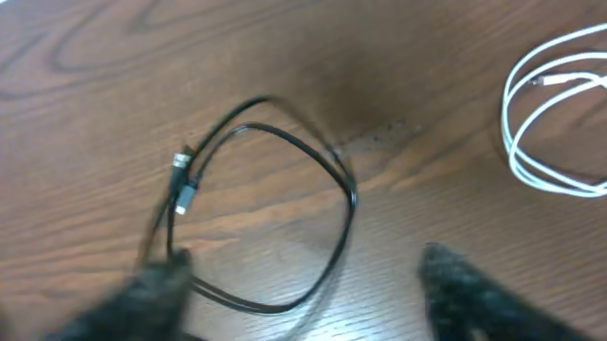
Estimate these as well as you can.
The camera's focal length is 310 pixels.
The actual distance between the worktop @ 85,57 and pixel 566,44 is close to 45.5 centimeters.
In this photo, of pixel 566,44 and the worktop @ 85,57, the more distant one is the worktop @ 85,57.
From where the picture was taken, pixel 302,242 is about 26.3 centimeters away.
